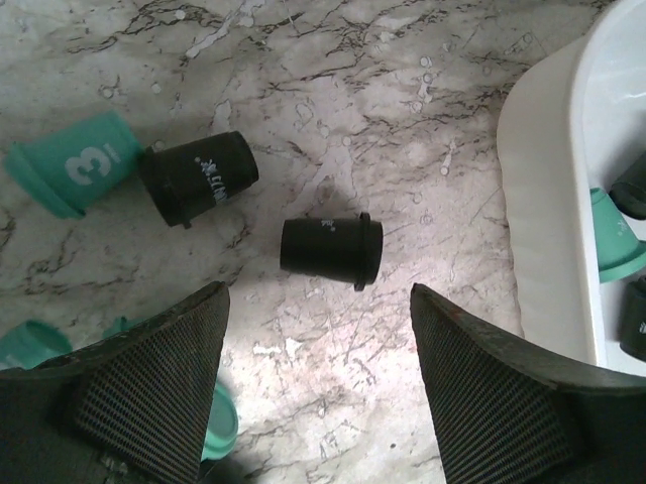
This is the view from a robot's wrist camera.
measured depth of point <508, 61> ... 0.204 metres
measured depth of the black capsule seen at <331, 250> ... 0.170 metres
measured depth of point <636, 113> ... 0.219 metres
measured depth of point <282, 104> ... 0.186 metres
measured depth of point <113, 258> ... 0.181 metres
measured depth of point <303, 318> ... 0.201 metres
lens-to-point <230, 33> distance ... 0.179 metres
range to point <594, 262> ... 0.150 metres
